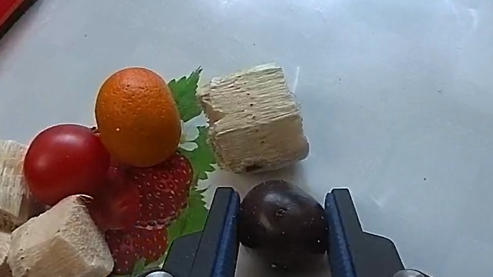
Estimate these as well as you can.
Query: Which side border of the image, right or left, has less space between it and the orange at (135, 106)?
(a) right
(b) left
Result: (b) left
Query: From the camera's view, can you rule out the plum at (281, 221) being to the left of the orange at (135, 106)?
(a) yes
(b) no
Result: (a) yes
